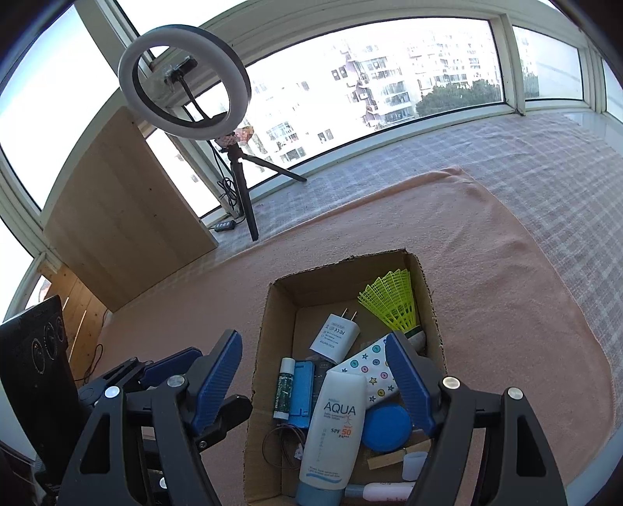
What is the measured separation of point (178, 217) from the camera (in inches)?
18.47

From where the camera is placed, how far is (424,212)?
1.093 feet

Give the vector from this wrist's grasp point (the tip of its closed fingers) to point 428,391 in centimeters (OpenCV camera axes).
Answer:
(3.8, 0.5, -6.2)

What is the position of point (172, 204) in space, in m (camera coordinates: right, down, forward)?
(-0.305, -0.145, 0.447)

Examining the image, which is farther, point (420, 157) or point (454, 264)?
point (420, 157)

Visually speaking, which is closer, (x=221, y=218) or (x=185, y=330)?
(x=185, y=330)

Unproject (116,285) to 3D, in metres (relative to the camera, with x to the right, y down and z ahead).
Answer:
(-0.610, 0.046, 0.566)

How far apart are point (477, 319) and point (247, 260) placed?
0.388 meters

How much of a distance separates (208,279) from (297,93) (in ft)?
1.526

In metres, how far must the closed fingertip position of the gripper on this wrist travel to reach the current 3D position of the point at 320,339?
0.124

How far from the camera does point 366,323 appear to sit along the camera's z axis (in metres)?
0.266

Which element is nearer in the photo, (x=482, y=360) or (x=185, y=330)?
(x=482, y=360)

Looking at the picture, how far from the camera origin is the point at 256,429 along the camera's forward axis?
18.9cm

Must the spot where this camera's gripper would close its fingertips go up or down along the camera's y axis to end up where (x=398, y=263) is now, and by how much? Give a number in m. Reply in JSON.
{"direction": "up", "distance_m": 0.044}

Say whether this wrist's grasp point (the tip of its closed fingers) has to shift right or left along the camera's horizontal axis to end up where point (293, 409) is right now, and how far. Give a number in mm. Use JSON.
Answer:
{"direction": "left", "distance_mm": 20}

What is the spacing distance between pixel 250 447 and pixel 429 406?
0.614ft

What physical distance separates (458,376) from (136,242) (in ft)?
2.256

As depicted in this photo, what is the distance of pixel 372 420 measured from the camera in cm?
18.5

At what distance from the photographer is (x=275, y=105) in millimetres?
463

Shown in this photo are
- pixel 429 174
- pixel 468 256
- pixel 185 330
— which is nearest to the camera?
pixel 468 256

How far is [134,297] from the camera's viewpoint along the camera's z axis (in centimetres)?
60.4

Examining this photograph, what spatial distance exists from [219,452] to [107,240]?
585 millimetres

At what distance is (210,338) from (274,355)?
17.1 centimetres

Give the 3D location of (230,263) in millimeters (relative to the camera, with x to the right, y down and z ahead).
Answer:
(-163, -14, 461)

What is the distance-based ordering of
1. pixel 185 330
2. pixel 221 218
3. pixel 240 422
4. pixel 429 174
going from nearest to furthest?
pixel 240 422, pixel 429 174, pixel 185 330, pixel 221 218

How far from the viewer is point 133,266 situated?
1.750 ft

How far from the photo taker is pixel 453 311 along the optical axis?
232 millimetres
